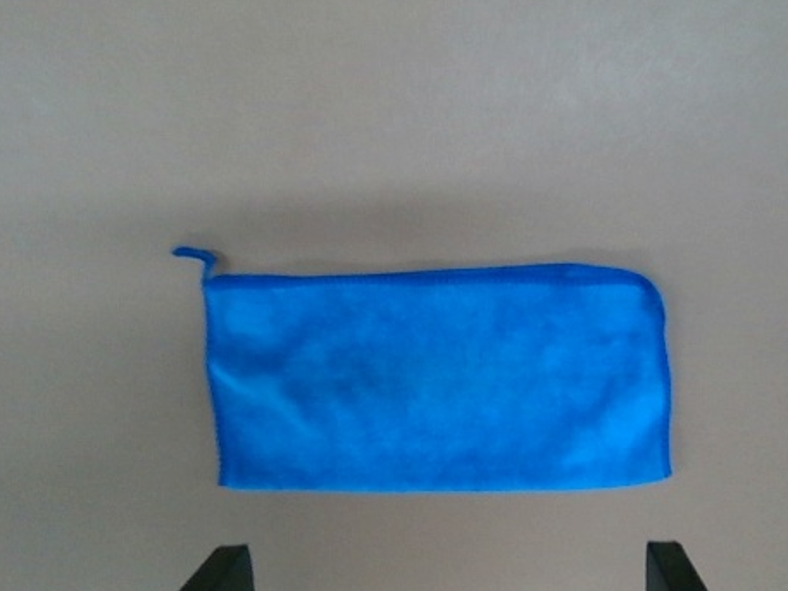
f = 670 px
I'd like to know the width of the bright blue towel. (Unit: centimetres)
=> 14.9 cm.
Can u tell how long the bright blue towel is
(Unit: centimetres)
=> 29.6 cm.
